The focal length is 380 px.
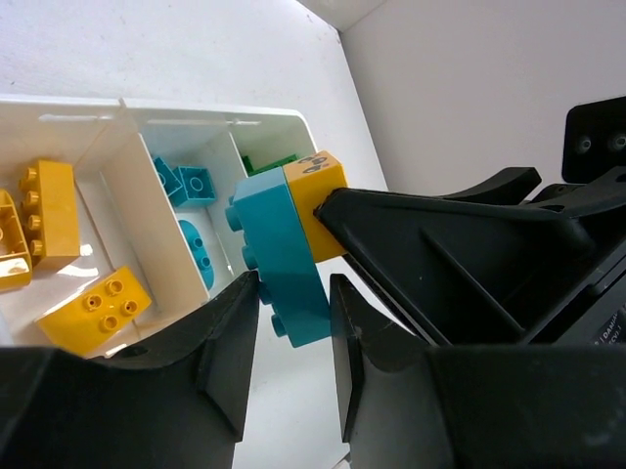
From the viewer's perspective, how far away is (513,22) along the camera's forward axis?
645mm

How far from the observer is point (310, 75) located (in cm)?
63.6

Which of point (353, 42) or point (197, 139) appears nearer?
point (197, 139)

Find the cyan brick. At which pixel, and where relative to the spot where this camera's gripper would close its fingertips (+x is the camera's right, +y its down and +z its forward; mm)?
[279,258], offset (-7, -10, -10)

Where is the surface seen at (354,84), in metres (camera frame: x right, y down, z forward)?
(0.085, -0.339, 0.830)

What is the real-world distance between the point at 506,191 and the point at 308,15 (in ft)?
2.18

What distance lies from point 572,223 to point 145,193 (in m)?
0.25

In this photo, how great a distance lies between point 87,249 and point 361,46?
740mm

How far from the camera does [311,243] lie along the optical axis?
0.452ft

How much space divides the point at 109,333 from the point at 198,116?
0.16m

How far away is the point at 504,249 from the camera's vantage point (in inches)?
5.60

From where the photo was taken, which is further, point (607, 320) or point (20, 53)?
point (20, 53)

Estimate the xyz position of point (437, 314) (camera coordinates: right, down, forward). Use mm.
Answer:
(45, 27, 140)

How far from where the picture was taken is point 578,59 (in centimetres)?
59.5

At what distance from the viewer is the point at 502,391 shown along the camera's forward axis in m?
0.03

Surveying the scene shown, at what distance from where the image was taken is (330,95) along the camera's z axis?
67.1cm

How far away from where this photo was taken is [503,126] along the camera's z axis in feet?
2.18
